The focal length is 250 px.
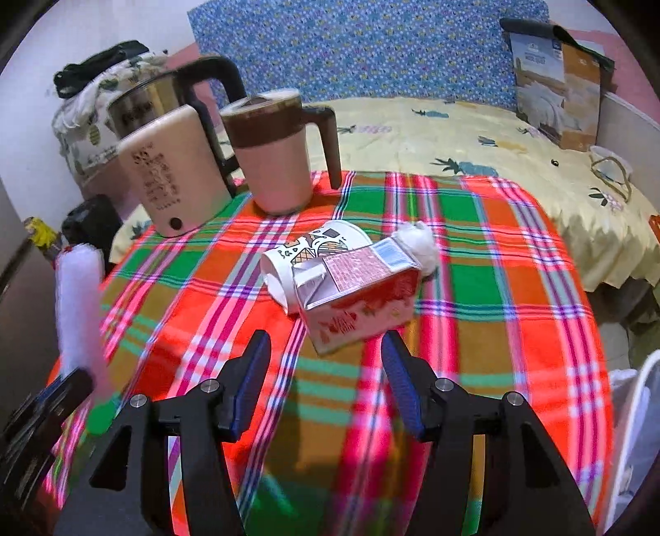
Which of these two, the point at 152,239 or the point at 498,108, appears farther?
the point at 498,108

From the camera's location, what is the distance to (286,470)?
4.39 inches

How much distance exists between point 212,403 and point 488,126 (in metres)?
1.112

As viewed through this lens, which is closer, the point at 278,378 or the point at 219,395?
the point at 219,395

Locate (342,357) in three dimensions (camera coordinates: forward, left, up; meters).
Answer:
(0.158, -0.013, -0.054)

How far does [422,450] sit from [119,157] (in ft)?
1.334

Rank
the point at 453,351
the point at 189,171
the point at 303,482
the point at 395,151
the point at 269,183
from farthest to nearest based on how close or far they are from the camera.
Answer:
1. the point at 395,151
2. the point at 189,171
3. the point at 269,183
4. the point at 453,351
5. the point at 303,482

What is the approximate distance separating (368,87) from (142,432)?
4.571ft

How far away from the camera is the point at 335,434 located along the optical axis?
12.4cm

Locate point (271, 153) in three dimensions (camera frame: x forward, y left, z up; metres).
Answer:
(0.243, 0.054, 0.126)

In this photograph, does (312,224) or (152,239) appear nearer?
(312,224)

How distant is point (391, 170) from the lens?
0.494 meters

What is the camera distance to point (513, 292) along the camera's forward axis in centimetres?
16.3

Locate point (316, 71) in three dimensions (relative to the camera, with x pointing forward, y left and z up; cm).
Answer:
(96.9, 3.0, 100.6)

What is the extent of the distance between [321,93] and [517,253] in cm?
126.5

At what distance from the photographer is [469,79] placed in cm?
83.3

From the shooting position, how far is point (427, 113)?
832 mm

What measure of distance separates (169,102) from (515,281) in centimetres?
43.0

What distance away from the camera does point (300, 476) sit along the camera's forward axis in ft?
0.356

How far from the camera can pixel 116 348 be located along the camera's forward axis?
0.185m

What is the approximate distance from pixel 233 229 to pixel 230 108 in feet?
0.468

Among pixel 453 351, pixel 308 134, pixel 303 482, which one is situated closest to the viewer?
pixel 303 482

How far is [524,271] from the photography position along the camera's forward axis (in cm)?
17.4
